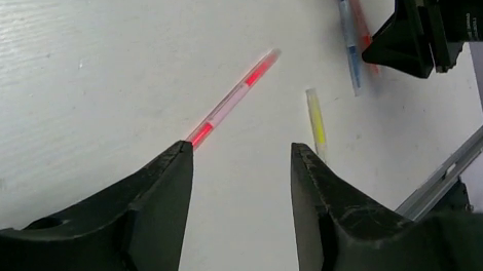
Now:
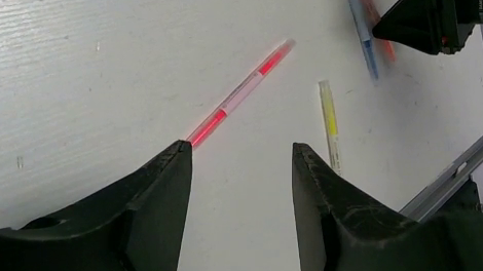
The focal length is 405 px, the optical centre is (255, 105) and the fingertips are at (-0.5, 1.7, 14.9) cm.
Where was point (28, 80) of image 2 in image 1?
[9, 101]
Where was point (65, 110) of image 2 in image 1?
[48, 129]
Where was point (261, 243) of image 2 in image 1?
[255, 251]
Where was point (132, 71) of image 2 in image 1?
[116, 87]
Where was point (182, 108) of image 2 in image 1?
[168, 122]
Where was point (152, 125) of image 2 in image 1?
[138, 141]
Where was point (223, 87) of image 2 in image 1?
[209, 100]
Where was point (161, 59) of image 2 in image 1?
[146, 74]
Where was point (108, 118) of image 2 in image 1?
[93, 136]
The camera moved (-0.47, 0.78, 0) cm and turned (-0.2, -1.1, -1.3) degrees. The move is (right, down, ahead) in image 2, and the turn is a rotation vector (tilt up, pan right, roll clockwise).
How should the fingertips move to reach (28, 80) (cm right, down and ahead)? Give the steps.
Match in image 1: (9, 101)
Lens distortion: small
Corrected for the turn = (9, 101) rotated by (0.2, 1.1, 1.3) degrees = (20, 94)
Shift in y = 94 - 80 = 14 px
Pixels from centre = 94 - 105 = -11 px
Depth = (focal length × move down - pixels from centre × move ahead) / shift = (405 × 0.78 - (-11) × 0) / 14 = (315.9 - 0) / 14 = 315.9 / 14 = 22.6 cm
Right of the camera = (x - centre x) × depth / focal length = (28 - 255) × 22.6 / 405 = -12.7 cm
Down from the camera = (y - centre y) × depth / focal length = (80 - 105) × 22.6 / 405 = -1.4 cm
From the fingertips = (right, down, depth) - fingertips = (-12.7, -1.4, 22.6) - (-0.5, 1.7, 14.9) = (-12.2, -3.1, 7.7) cm
Between the fingers? no
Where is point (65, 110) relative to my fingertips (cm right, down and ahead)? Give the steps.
Match in image 1: (48, 129)
Lens distortion: small
Corrected for the turn = (48, 129) rotated by (0.2, 1.1, 1.3) degrees = (57, 123)
Shift in y = 123 - 110 = 13 px
Pixels from centre = 123 - 105 = 18 px
Depth = (focal length × move down - pixels from centre × move ahead) / shift = (405 × 0.78 - 18 × 0) / 13 = (315.9 - 0) / 13 = 315.9 / 13 = 24.3 cm
Right of the camera = (x - centre x) × depth / focal length = (65 - 255) × 24.3 / 405 = -11.4 cm
Down from the camera = (y - centre y) × depth / focal length = (110 - 105) × 24.3 / 405 = 0.3 cm
From the fingertips = (right, down, depth) - fingertips = (-11.4, 0.3, 24.3) - (-0.5, 1.7, 14.9) = (-10.9, -1.4, 9.4) cm
Between the fingers? no
